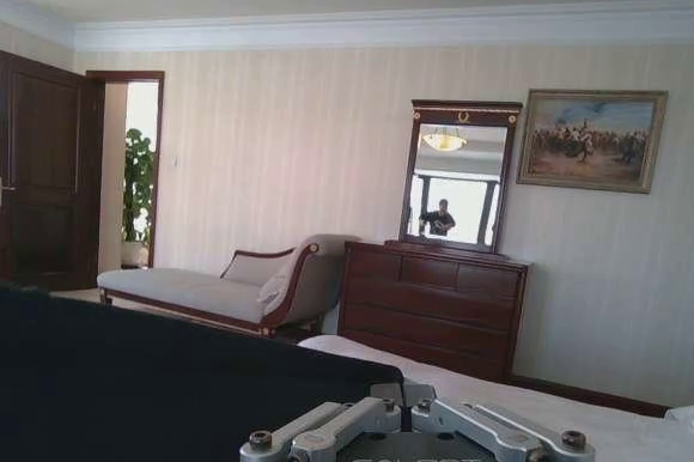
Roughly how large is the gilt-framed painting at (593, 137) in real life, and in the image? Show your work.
Actual size ≈ 80.1 cm
Edge pixels: (525, 132), (658, 142)
Size in pixels = √((658 - 525)² + (142 - 132)²) = 133 px
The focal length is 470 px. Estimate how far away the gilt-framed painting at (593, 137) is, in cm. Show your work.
Depth = focal length · actual size / size in pixels = 470 · 80.1 / 133 = 283.1 cm
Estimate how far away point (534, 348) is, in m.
3.23
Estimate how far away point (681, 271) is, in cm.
288.1
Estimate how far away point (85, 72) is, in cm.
440.6
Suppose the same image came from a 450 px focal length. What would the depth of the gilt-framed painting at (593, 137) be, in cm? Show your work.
Depth = focal length · actual size / size in pixels = 450 · 80.1 / 133 = 271.0 cm
